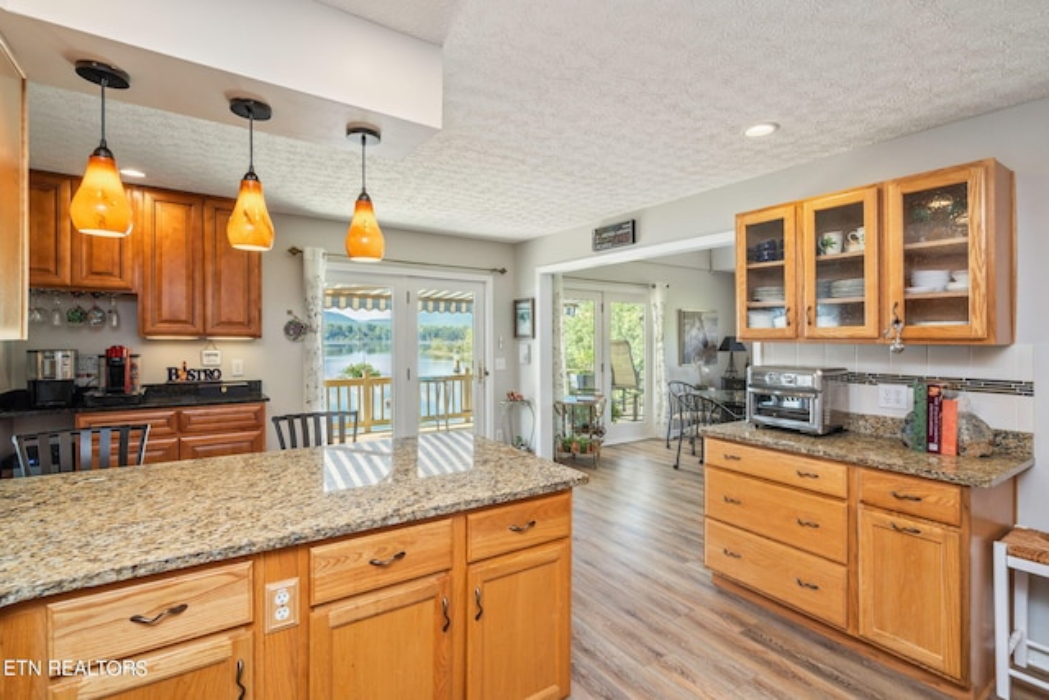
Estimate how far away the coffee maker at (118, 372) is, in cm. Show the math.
Edges: (117, 344), (117, 393)
Real size ~ 34.5 cm
Size in pixels = 393 - 344 = 49 px
Focal length ~ 480 px
Distance from the camera = focal length * real size / size in pixels = 480 * 34.5 / 49 = 338.0 cm
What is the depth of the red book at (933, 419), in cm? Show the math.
Edges: (935, 383), (933, 453)
Real size ~ 31.7 cm
Size in pixels = sqrt((935 - 933)**2 + (453 - 383)**2) = 70 px
Distance from the camera = focal length * real size / size in pixels = 480 * 31.7 / 70 = 217.4 cm
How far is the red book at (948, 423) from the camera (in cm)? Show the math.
Edges: (949, 398), (949, 456)
Real size ~ 26.0 cm
Size in pixels = 456 - 398 = 58 px
Distance from the camera = focal length * real size / size in pixels = 480 * 26.0 / 58 = 215.2 cm
